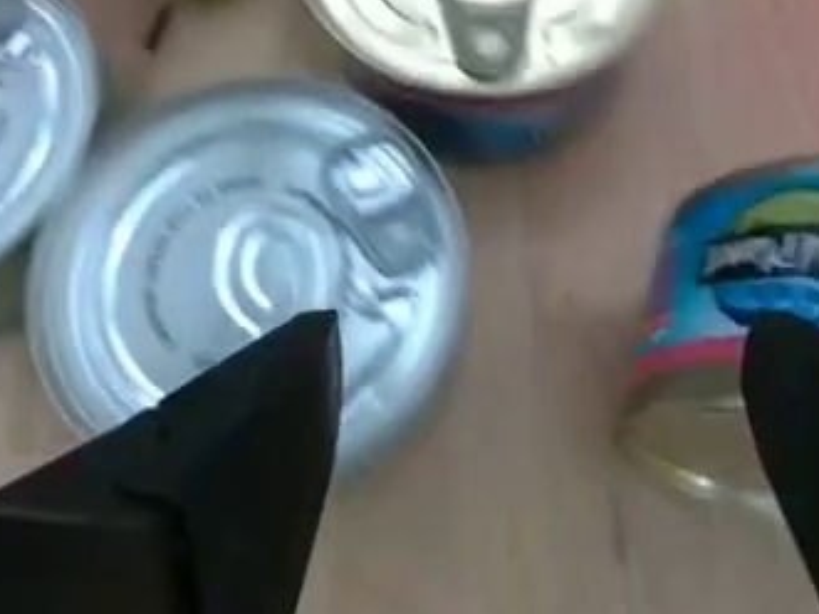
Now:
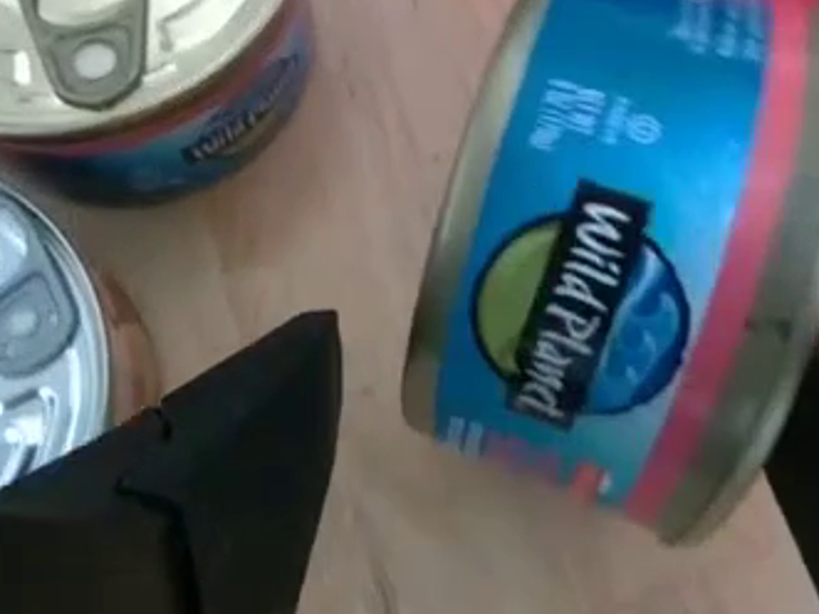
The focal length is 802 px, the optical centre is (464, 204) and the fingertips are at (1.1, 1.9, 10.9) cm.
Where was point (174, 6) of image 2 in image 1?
[553, 12]
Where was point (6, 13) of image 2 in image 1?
out of view
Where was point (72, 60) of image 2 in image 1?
[472, 37]
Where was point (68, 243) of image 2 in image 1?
[444, 183]
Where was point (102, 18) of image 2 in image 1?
[499, 9]
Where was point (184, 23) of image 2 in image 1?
[560, 28]
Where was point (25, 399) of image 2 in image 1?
[395, 295]
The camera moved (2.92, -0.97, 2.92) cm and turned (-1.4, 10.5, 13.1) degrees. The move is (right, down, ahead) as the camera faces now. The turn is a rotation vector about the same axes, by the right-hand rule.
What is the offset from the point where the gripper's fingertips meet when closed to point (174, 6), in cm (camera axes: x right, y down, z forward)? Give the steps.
In image 1: (553, 12)
Lens distortion: small
With the camera's turn undone = (553, 12) rotated by (1.4, -10.5, -13.1) degrees = (358, -8)
Shift in x = 358 - 174 = 184 px
Pixels from centre = 358 - 464 = -106 px
Depth = (focal length * move right - pixels from centre * move ahead) / shift = (802 * 2.92 - (-106) * 2.92) / 184 = (2341.84 - (-309.52)) / 184 = 2651.36 / 184 = 14.4 cm
Right of the camera = (x - centre x) * depth / focal length = (174 - 464) * 14.4 / 802 = -5.2 cm
Down from the camera = (y - centre y) * depth / focal length = (6 - 204) * 14.4 / 802 = -3.6 cm
From the fingertips = (right, down, depth) - fingertips = (-5.2, -3.6, 14.4) - (1.1, 1.9, 10.9) = (-6.3, -5.5, 3.5) cm
Between the fingers? no
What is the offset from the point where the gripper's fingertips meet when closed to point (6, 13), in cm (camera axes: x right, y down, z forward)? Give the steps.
In image 1: out of view, so can't triangulate
Depth by eye ~ 13.5 cm
Right of the camera = (x - centre x) * depth / focal length = (6 - 464) * 13.5 / 802 = -7.7 cm
Down from the camera = (y - centre y) * depth / focal length = (13 - 204) * 13.5 / 802 = -3.2 cm
From the fingertips = (right, down, depth) - fingertips = (-7.7, -3.2, 13.5) - (1.1, 1.9, 10.9) = (-8.8, -5.1, 2.6) cm
Between the fingers? no
